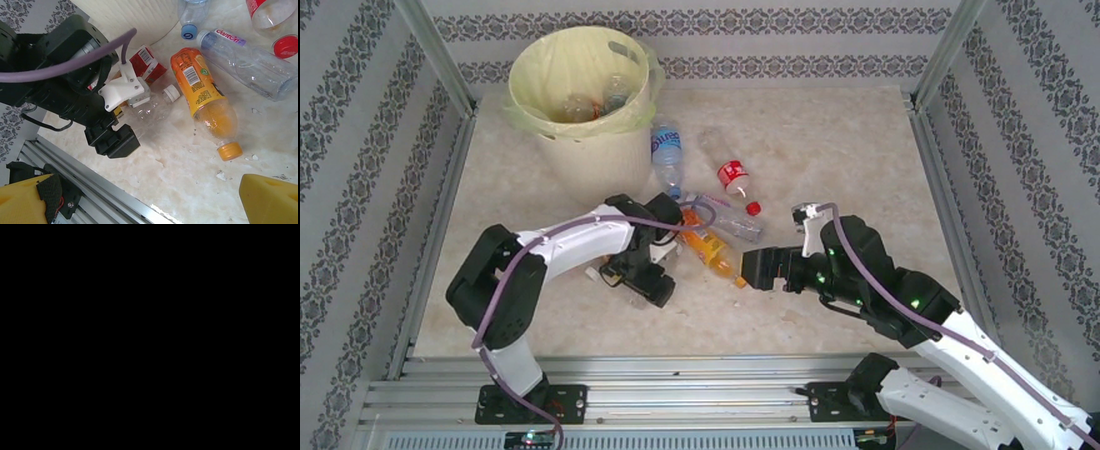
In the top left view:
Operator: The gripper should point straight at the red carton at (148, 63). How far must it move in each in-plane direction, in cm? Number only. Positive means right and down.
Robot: (-0.1, -0.4)
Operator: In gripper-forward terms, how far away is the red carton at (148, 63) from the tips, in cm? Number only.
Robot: 30.5
